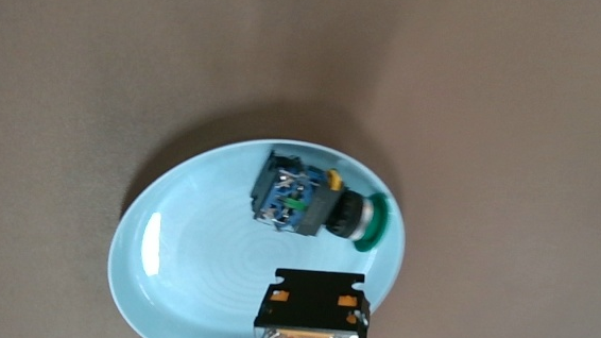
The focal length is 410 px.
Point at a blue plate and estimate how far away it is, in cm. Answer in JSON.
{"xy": [193, 264], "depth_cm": 26.4}
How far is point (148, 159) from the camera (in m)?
0.221
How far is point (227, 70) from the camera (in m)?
0.206
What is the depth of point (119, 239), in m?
0.226
